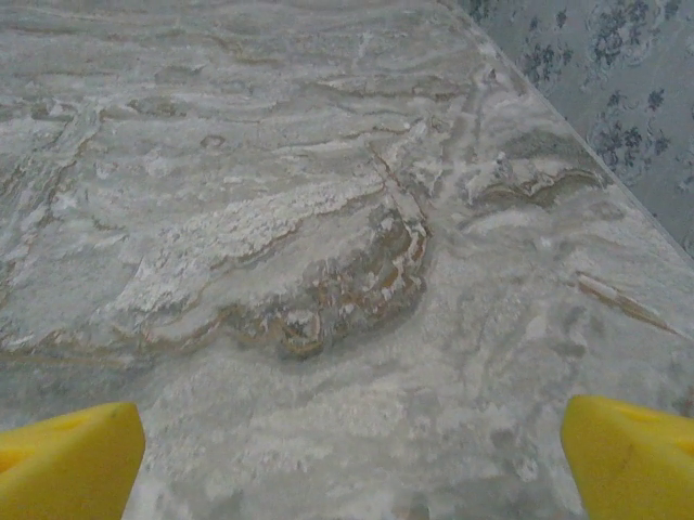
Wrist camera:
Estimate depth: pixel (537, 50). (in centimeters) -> Close to 38.8 centimeters.
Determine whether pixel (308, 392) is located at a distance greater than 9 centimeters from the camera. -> Yes
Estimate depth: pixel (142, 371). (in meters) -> I'd estimate 0.177 meters.
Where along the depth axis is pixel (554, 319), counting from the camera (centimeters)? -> 20.4 centimeters.
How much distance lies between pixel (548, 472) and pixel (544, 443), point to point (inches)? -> Somewhere around 0.4 inches.
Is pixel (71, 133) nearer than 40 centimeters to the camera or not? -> Yes
